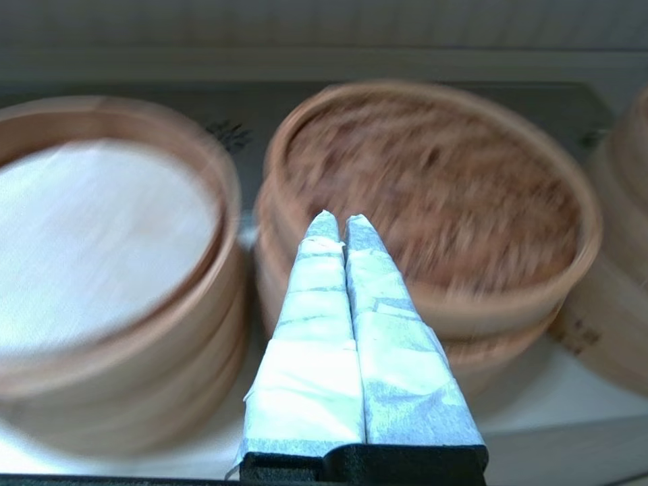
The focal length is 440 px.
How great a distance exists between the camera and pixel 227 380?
15.19 inches

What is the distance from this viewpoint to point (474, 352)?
0.319 m

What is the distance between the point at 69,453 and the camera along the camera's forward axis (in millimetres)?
350

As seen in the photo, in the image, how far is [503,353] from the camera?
1.058 feet
